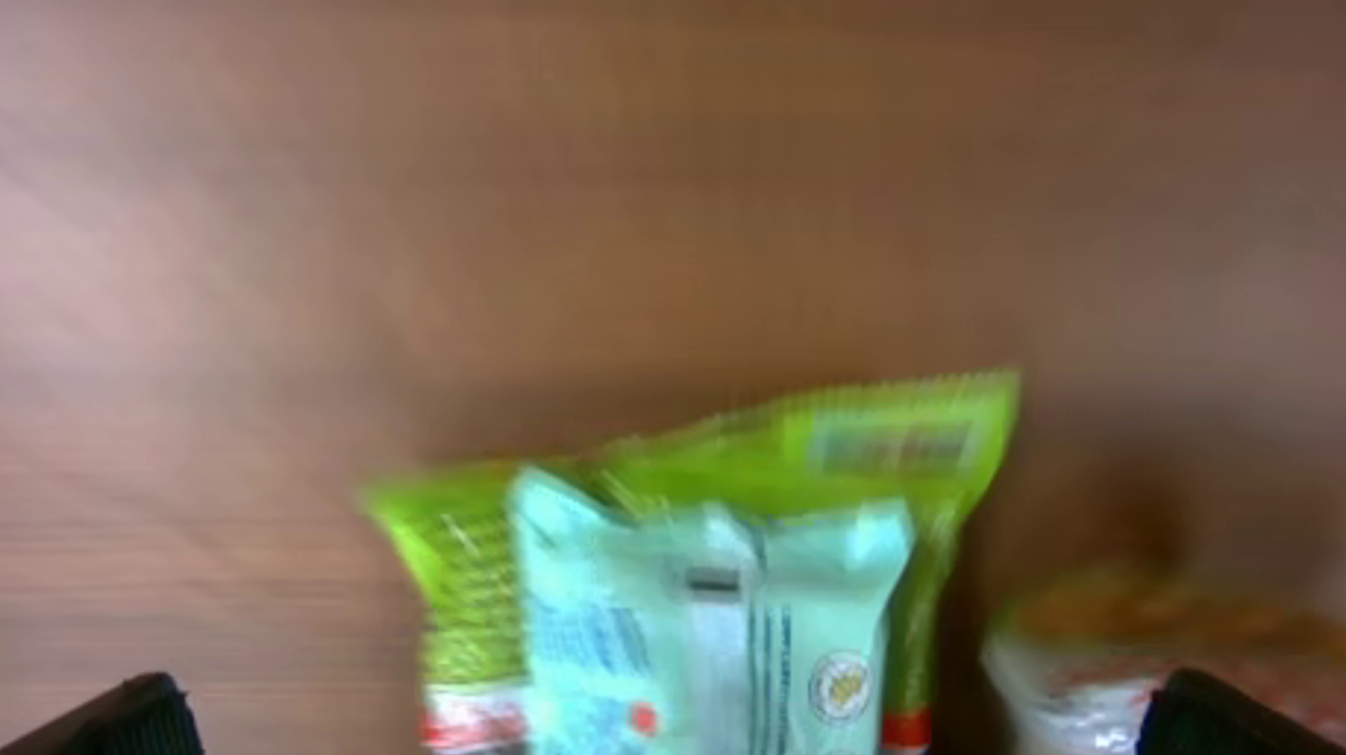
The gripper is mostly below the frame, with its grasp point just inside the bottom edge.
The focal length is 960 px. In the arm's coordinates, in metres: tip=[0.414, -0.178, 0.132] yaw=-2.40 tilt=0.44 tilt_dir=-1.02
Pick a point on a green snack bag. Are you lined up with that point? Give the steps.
Green snack bag: pixel (703, 615)
Spot straight below the gripper: (624, 531)
Gap right in the picture ≈ 0.016 m
Gap up in the picture ≈ -0.018 m
Picture right, in the arm's axes = (cos(yaw), sin(yaw)) = (cos(-2.40), sin(-2.40)) = (-0.737, -0.675)
Picture up, in the arm's axes = (-sin(yaw), cos(yaw)) = (0.675, -0.737)
Move = gap right · picture right + gap up · picture up = 0.016 · (-0.737, -0.675) + (-0.018) · (0.675, -0.737) = (-0.024, 0.002) m
Target = tip + move = (0.414, -0.178) + (-0.024, 0.002) = (0.390, -0.176) m
Distance to move = √((-0.024)² + 0.002²) = 0.024 m
Lined up (within 0.02 m)? 0.024 ≥ 0.02, so no
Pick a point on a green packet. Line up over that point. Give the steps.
Green packet: pixel (853, 445)
Spot straight below the gripper: (624, 531)
Gap right in the picture ≈ 0.052 m
Gap up in the picture ≈ 0.017 m
Picture right, in the arm's axes = (cos(yaw), sin(yaw)) = (cos(-2.40), sin(-2.40)) = (-0.737, -0.675)
Picture up, in the arm's axes = (-sin(yaw), cos(yaw)) = (0.675, -0.737)
Move = gap right · picture right + gap up · picture up = 0.052 · (-0.737, -0.675) + 0.017 · (0.675, -0.737) = (-0.027, -0.048) m
Target = tip + move = (0.414, -0.178) + (-0.027, -0.048) = (0.387, -0.226) m
Distance to move = √((-0.027)² + (-0.048)²) = 0.055 m
Lined up before moving (within 0.02 m)? 0.055 ≥ 0.02, so no
